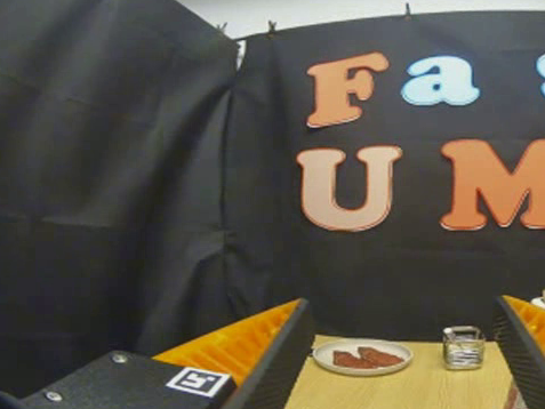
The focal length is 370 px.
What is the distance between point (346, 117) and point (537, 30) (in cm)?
73.0

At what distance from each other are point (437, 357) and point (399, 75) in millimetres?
956

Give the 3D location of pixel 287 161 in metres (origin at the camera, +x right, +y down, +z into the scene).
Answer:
(0.047, -0.163, 1.250)

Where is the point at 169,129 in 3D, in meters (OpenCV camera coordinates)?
(-0.351, -0.266, 1.183)

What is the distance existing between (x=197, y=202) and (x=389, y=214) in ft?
2.05

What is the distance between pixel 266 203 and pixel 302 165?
0.636ft

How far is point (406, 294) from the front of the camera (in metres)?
0.99

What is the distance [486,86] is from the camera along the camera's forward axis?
924 millimetres

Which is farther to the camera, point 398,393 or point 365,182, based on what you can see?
point 365,182

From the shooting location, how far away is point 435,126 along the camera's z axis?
39.17 inches

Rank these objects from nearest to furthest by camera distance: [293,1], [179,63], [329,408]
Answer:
[329,408], [179,63], [293,1]

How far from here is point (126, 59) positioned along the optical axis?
102.6 cm

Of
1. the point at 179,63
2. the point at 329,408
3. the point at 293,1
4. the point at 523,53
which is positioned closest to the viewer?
the point at 329,408

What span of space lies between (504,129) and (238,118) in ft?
3.02

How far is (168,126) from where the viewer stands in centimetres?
118.2

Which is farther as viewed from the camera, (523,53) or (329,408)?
(523,53)

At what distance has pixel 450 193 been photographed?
0.95m

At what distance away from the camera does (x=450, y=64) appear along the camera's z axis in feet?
3.24

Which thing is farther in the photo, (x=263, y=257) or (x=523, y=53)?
(x=263, y=257)

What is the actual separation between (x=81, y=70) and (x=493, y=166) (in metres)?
1.21

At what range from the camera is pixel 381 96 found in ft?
3.60

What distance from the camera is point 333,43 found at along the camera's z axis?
4.011 feet

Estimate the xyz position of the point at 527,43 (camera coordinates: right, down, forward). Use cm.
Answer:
(76.1, -58.3, 86.3)
